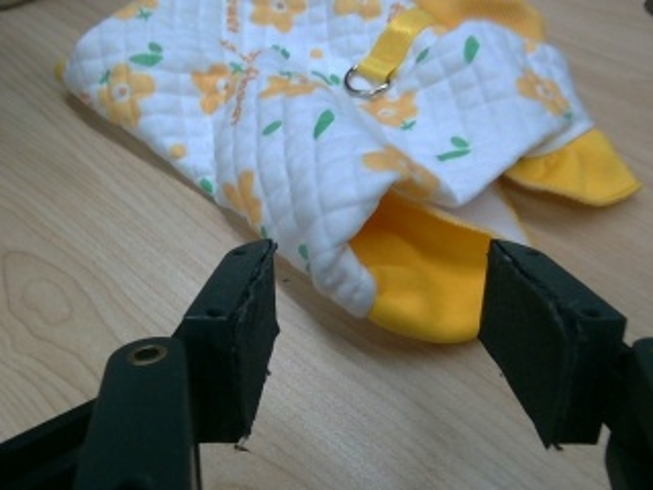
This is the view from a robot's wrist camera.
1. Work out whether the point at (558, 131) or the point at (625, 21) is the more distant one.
point at (625, 21)
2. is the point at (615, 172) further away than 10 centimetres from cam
Yes
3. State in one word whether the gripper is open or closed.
Open
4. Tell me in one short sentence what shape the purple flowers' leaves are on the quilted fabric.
The flowers on the fabric are orange-yellow, not purple, and their green leaves are oval.
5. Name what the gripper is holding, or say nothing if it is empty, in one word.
Nothing
